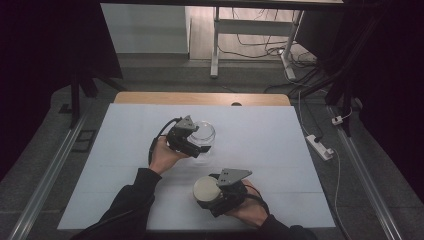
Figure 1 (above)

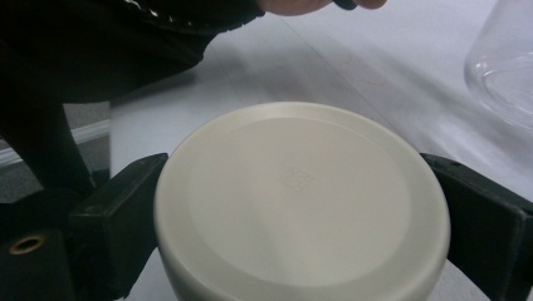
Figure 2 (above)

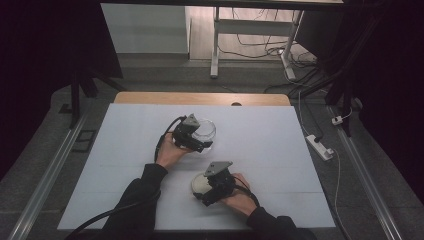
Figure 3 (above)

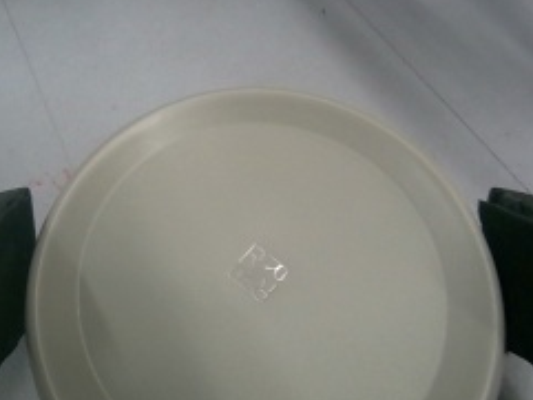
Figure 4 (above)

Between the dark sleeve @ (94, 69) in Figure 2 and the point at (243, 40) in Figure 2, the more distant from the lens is the point at (243, 40) in Figure 2.
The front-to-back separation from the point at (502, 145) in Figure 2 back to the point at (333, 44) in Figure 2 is 9.9 cm.
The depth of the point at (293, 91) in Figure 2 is 23.7 cm.
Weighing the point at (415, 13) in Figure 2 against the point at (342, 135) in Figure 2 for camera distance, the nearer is the point at (342, 135) in Figure 2.
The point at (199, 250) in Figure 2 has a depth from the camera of 6.2 cm.
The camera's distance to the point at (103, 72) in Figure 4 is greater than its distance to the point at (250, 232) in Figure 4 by 3.9 cm.
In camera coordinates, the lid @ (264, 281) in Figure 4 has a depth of 8.3 cm.
